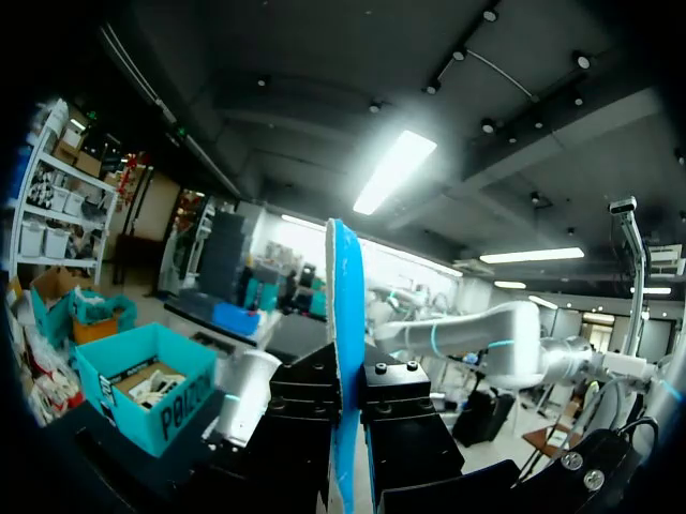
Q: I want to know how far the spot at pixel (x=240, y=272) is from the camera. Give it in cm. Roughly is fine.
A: 177 cm
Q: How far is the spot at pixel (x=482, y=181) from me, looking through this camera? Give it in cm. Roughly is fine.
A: 209 cm
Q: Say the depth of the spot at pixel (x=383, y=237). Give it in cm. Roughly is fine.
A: 481 cm
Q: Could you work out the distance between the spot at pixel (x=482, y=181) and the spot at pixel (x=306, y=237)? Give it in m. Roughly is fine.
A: 3.69 m
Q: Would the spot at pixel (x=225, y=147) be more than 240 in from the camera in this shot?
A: nope
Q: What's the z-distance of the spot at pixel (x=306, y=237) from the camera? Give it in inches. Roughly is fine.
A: 191 in
